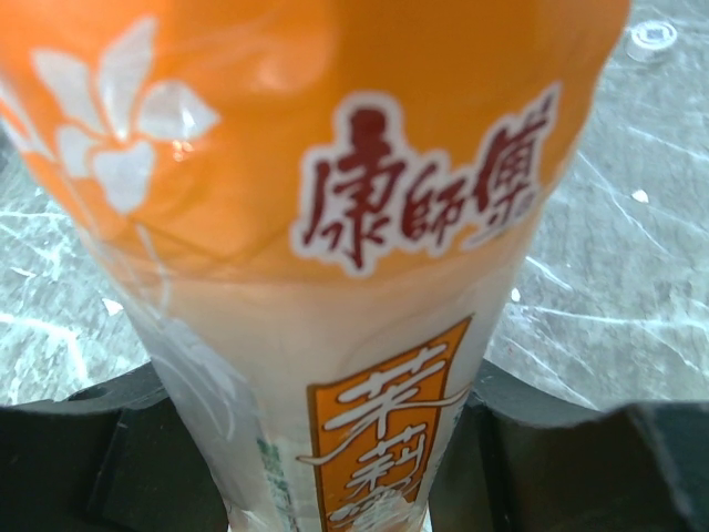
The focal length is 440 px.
the surface at (365, 430) z-depth: 3 inches
the surface at (112, 316) depth (from camera): 13 inches
the surface at (223, 466) camera distance: 3 inches
